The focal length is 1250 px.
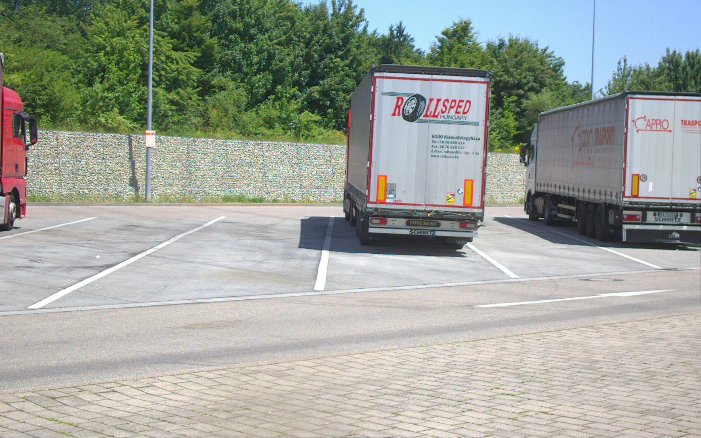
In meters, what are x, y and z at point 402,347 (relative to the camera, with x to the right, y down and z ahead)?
(0.52, 1.25, 11.87)

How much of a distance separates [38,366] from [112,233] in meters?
19.3

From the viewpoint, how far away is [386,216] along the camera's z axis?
28.6 metres

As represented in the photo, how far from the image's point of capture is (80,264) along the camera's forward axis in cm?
2153

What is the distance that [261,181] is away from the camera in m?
52.6

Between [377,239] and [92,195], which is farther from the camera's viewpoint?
[92,195]

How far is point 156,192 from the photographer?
4859 cm

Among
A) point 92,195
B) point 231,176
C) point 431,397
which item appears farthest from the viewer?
point 231,176

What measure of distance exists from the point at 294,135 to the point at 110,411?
162ft

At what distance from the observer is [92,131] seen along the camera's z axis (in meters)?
47.0

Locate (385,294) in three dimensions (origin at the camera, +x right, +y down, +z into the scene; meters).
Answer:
(0.55, 1.18, 18.67)

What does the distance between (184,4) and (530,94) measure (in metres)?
23.0

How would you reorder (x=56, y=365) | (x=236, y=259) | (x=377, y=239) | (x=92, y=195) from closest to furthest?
(x=56, y=365) < (x=236, y=259) < (x=377, y=239) < (x=92, y=195)

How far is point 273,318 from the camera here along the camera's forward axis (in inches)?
583

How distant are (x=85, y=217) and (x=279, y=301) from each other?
20.0 meters

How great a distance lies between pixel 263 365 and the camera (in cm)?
1036

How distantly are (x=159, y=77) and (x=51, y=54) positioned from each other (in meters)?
4.75

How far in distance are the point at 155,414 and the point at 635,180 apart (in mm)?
25456

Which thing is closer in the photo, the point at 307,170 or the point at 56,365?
the point at 56,365

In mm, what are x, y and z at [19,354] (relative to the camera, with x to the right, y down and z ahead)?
(-2927, 1234, 11126)

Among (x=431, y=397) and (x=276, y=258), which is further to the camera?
(x=276, y=258)

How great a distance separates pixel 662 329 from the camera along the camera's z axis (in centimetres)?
1273

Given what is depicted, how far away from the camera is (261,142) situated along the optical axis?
52.8 meters
